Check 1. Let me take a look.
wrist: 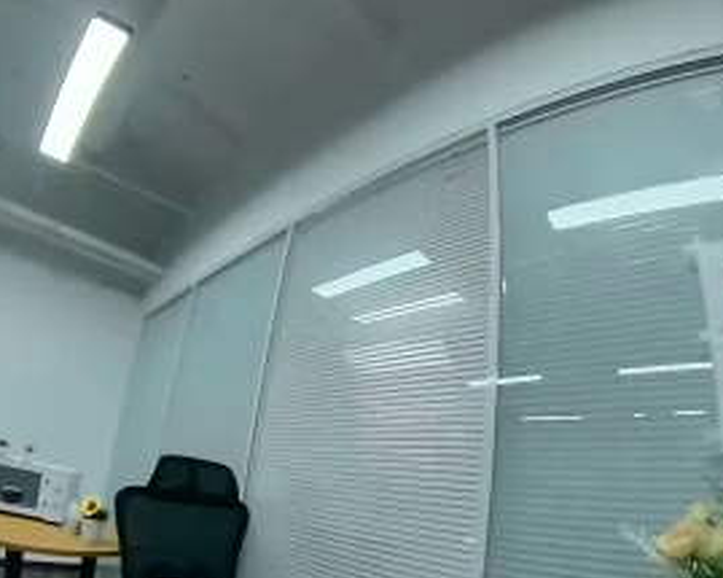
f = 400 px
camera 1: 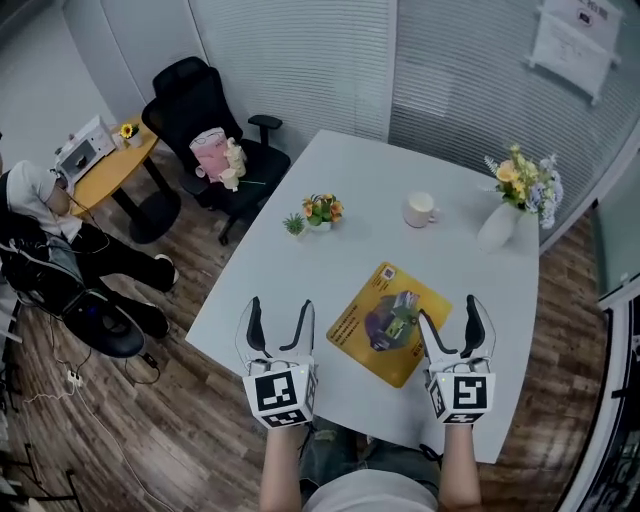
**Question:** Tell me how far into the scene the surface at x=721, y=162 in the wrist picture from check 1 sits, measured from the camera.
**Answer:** 869mm

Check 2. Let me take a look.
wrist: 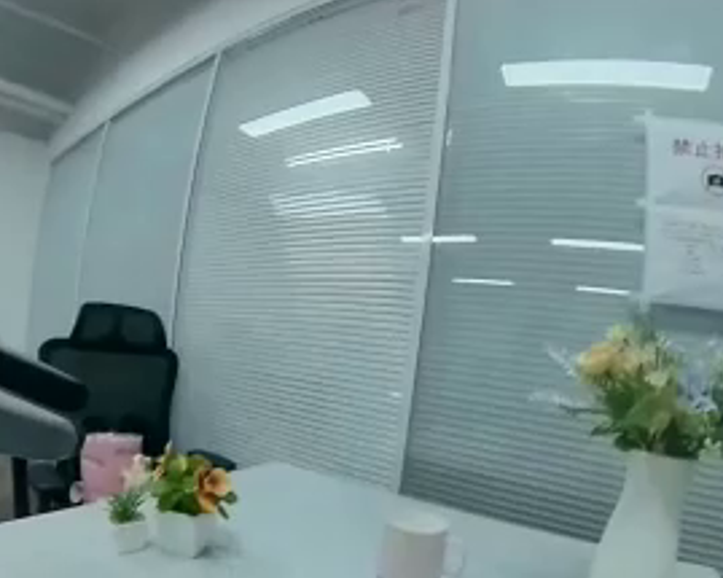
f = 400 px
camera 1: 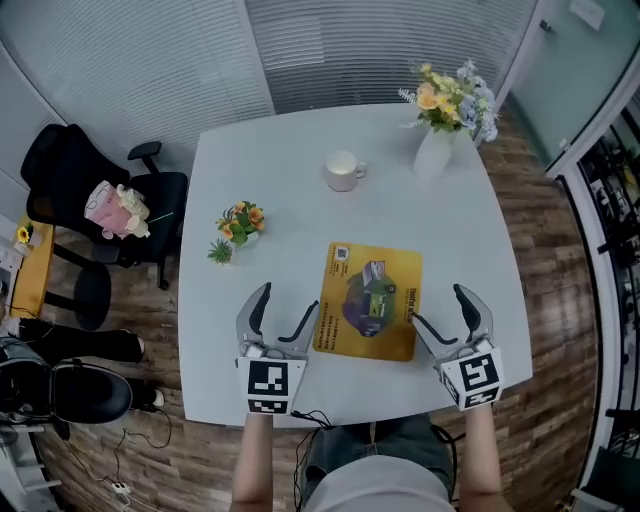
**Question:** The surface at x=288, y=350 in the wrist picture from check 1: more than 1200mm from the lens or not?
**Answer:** Yes

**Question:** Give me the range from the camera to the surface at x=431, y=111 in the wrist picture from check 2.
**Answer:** 1173mm

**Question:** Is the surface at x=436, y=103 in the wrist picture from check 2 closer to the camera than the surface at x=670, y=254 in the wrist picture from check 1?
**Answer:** No

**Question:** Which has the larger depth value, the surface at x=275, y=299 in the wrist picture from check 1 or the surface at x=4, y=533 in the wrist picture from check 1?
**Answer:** The surface at x=275, y=299 in the wrist picture from check 1

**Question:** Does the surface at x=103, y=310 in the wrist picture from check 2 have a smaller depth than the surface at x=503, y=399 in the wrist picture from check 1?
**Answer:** No

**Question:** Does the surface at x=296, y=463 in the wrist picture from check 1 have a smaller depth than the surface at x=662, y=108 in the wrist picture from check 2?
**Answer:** No

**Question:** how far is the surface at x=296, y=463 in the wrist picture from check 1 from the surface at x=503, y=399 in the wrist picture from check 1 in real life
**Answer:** 801mm

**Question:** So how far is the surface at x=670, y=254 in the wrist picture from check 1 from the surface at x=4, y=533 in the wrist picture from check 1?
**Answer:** 2199mm

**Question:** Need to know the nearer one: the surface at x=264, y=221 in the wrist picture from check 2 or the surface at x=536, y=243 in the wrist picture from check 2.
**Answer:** The surface at x=536, y=243 in the wrist picture from check 2

